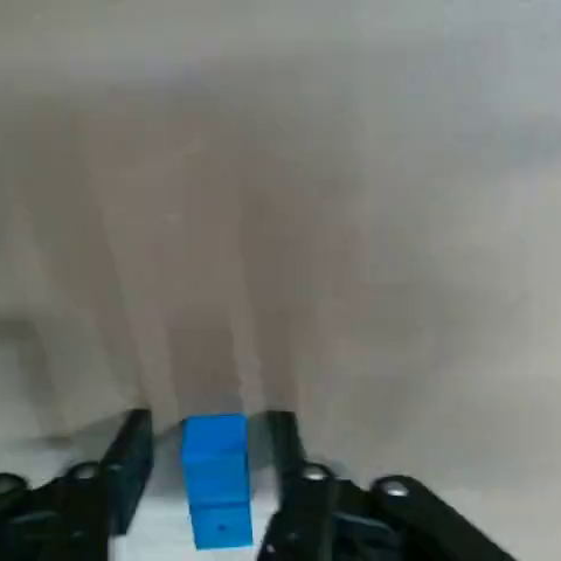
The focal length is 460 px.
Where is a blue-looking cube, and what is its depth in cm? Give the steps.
Pixel: (216, 441)
Edges: (185, 482), (248, 480)
Size in the image = sqrt((248 - 185)**2 + (482 - 480)**2) = 63 px
Actual size ~ 1.9 cm
Depth = focal length * actual size / size in the image = 460 * 1.9 / 63 = 13.9 cm
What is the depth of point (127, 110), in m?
0.12
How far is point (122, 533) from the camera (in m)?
0.12
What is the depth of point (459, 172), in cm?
12.8
